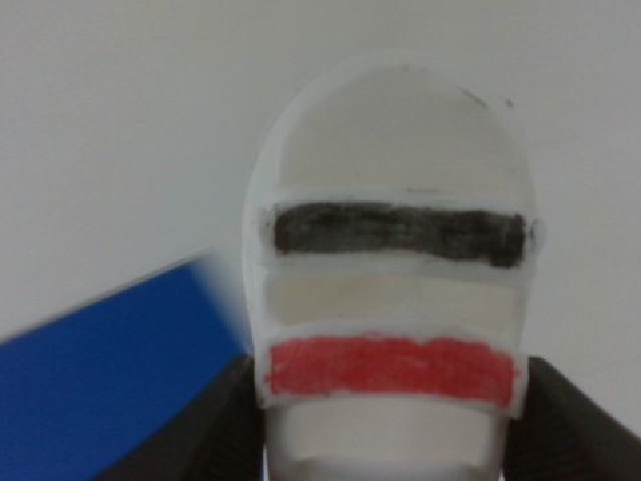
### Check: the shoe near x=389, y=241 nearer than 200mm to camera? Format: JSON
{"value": true}

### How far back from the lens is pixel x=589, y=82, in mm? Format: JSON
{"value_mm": 195}

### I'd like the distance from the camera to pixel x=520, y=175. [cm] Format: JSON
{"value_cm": 20.2}

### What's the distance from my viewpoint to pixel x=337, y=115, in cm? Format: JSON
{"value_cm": 10.4}

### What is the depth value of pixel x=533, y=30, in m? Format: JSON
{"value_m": 0.194}

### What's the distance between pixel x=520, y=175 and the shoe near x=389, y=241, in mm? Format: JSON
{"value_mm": 123}

